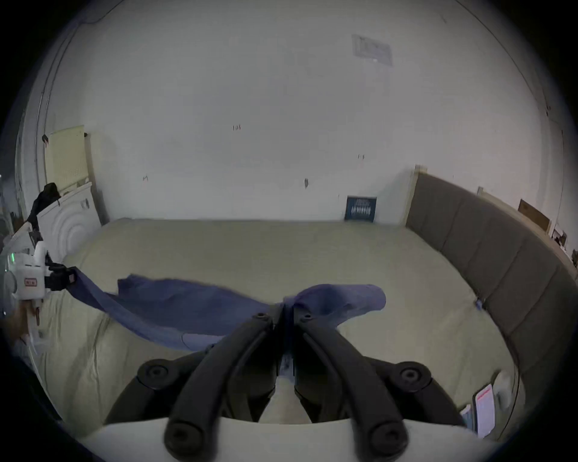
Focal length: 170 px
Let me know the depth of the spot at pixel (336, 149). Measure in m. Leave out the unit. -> 0.739
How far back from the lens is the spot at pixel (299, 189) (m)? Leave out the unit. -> 0.831
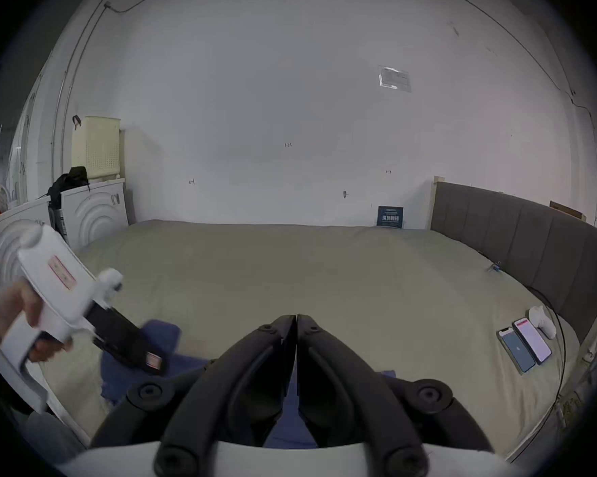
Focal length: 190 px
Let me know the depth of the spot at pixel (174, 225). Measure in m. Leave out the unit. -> 1.044
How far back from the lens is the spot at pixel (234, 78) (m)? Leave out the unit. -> 0.867
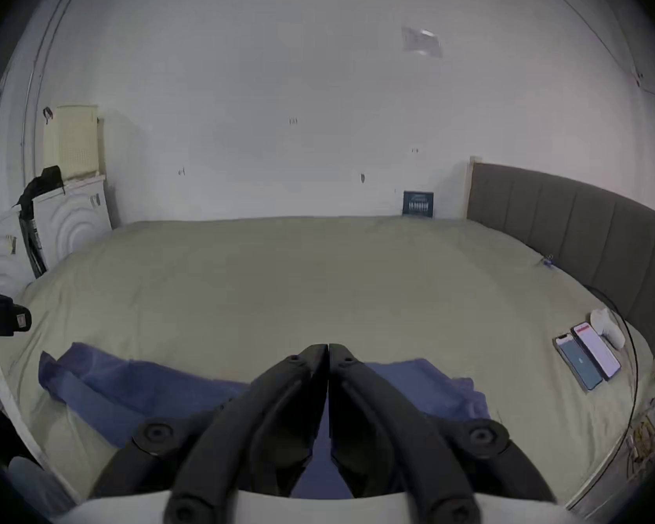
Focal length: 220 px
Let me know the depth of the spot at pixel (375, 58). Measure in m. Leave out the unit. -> 0.769
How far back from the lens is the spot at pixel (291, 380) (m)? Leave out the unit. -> 0.076
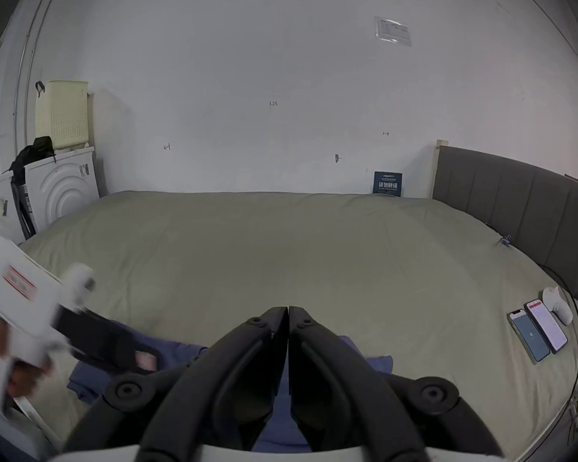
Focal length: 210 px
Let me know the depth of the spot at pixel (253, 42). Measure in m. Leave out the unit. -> 0.783
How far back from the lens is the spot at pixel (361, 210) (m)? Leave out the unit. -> 0.800
